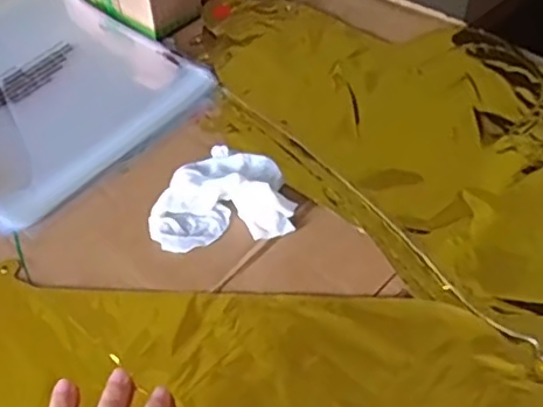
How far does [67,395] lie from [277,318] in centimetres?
13.5

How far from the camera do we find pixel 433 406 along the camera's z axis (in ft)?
1.290

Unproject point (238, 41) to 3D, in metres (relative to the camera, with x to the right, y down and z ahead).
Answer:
(-0.029, -0.136, 0.589)

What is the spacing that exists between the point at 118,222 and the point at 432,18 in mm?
329

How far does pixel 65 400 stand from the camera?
374mm

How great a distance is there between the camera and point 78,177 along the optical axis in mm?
501

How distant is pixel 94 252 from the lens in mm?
456

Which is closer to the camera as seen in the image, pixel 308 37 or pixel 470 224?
pixel 470 224

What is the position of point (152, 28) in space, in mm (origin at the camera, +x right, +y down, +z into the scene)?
(-104, -151, 596)

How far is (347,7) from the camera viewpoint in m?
0.642

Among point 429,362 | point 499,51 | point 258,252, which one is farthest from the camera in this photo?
point 499,51

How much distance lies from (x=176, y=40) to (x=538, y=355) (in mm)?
391

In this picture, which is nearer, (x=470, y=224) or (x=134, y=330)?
(x=134, y=330)

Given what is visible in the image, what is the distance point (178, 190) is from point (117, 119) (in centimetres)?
29.5

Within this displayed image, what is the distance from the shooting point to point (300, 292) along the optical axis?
0.438 meters

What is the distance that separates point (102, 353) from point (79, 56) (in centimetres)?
39.5

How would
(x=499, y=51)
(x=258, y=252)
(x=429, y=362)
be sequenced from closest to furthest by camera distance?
(x=429, y=362), (x=258, y=252), (x=499, y=51)

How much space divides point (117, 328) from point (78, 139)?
0.354 meters

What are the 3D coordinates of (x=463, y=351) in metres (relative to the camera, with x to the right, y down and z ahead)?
(0.111, 0.088, 0.413)

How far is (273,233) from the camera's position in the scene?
46.5 cm

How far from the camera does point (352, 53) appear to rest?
59.3 centimetres

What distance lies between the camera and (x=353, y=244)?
1.516 feet
